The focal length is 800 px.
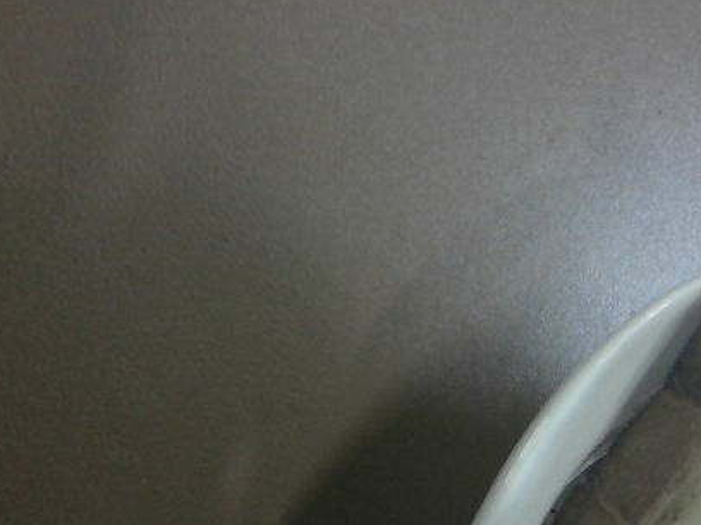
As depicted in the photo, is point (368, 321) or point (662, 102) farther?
point (662, 102)

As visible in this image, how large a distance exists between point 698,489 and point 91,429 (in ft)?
0.365

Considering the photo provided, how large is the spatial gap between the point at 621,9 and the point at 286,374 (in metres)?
0.115

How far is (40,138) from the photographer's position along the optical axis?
11.9cm

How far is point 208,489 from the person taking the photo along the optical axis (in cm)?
13.7

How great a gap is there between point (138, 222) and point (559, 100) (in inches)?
3.82

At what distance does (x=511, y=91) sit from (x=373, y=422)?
0.074 metres

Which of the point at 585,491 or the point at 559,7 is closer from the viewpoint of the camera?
the point at 585,491

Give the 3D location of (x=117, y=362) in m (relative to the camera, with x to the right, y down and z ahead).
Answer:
(-0.036, 0.016, 0.127)

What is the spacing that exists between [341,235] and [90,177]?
1.77 inches

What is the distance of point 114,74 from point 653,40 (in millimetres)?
130

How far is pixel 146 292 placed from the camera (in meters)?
0.129

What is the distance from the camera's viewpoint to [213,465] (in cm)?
13.7

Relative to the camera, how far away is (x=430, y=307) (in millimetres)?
160

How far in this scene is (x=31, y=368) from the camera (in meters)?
0.120

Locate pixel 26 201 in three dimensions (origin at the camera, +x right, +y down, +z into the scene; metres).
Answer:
(-0.046, -0.009, 0.118)

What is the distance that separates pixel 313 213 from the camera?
144 millimetres

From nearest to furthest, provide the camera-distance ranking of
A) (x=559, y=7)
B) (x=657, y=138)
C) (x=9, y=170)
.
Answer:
(x=9, y=170) → (x=559, y=7) → (x=657, y=138)

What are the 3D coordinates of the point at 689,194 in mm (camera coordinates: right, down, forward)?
(89, -18, 205)

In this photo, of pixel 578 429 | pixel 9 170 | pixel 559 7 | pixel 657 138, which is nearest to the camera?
pixel 9 170

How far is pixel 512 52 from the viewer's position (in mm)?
167

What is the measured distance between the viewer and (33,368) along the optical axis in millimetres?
120

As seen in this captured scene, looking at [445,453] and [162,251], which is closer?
[162,251]
